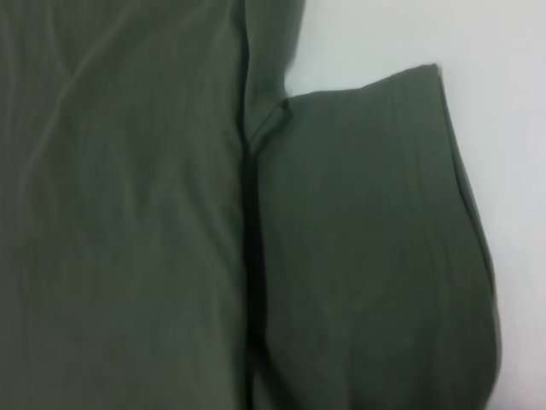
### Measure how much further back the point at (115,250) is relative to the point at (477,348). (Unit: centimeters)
10.1

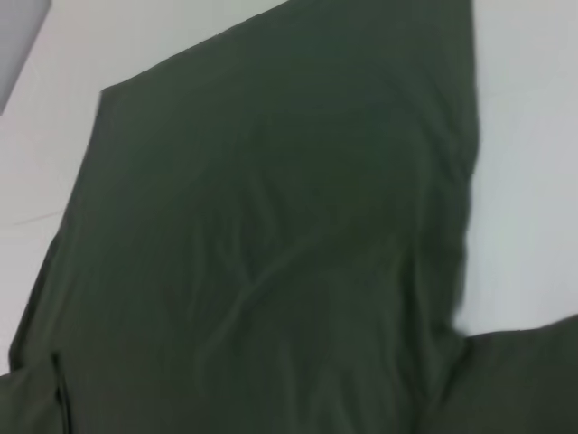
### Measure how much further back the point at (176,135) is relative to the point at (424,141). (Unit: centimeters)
21.6

